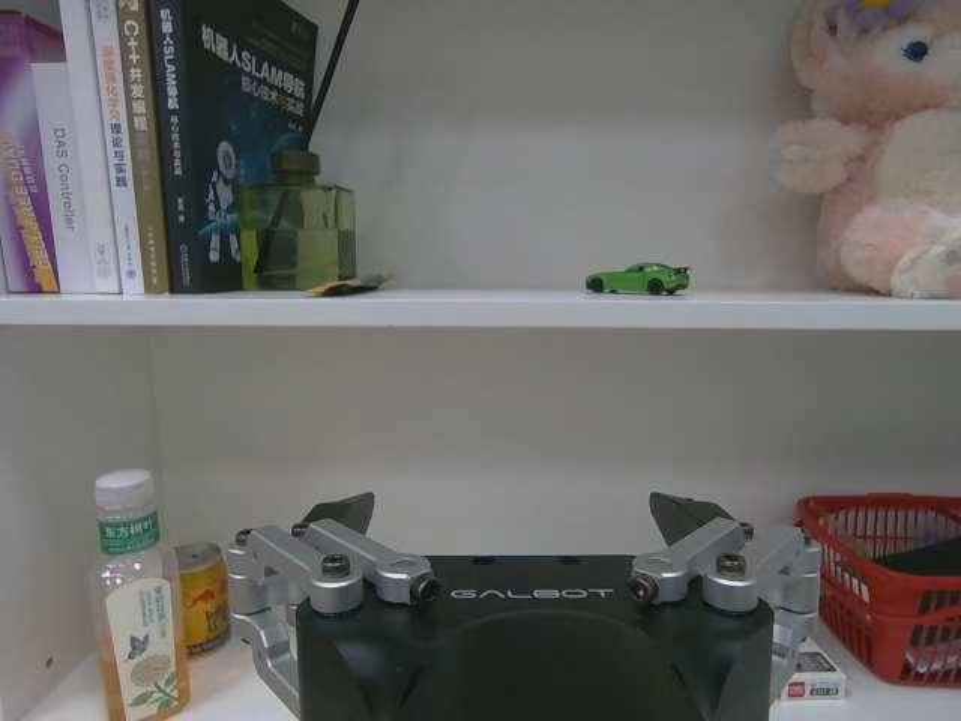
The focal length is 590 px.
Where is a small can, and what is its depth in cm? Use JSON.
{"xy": [200, 597], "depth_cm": 55.3}
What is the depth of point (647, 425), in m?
0.654
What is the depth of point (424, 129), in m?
0.603
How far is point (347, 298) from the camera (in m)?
0.411
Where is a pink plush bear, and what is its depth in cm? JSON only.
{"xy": [879, 143], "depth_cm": 50.5}
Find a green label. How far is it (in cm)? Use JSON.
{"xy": [129, 533], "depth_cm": 45.4}
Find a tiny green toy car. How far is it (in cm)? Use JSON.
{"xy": [641, 277], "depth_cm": 45.9}
